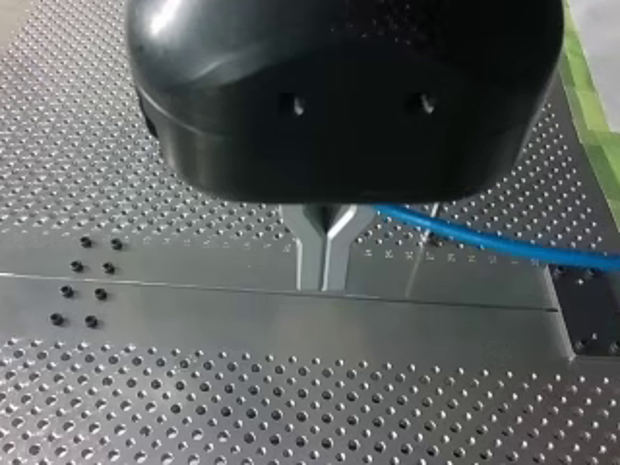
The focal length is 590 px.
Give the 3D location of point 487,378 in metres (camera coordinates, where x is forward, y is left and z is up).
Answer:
(0.496, -0.147, -0.122)

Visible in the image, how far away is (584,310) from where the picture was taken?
0.54 m

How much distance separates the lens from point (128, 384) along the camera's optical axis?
18.58 inches

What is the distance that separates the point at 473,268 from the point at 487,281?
0.02 meters

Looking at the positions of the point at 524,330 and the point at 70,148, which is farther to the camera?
the point at 70,148

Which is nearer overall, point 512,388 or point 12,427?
point 12,427

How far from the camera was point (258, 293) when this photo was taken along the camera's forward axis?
539mm

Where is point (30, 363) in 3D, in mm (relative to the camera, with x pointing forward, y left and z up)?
(479, 234, -109)

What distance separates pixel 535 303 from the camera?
55.1 centimetres

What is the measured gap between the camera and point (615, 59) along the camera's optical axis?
0.85m

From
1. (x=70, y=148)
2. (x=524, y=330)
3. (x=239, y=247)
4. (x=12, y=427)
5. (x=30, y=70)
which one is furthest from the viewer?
(x=30, y=70)

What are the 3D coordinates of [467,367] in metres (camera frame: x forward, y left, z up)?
(0.502, -0.133, -0.114)

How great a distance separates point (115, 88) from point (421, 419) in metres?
0.54

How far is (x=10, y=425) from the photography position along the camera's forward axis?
17.38 inches

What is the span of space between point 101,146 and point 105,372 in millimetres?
294

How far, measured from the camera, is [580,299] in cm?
55.3

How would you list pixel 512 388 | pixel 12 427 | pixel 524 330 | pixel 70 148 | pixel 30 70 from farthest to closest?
pixel 30 70 > pixel 70 148 > pixel 524 330 > pixel 512 388 > pixel 12 427

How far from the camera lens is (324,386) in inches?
18.92

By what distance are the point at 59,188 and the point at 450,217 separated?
0.41 metres

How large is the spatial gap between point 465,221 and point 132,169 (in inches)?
14.19

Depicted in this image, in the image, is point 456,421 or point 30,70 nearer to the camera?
point 456,421

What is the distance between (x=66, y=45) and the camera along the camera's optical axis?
794 mm

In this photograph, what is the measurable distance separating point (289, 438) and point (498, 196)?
35.2 cm
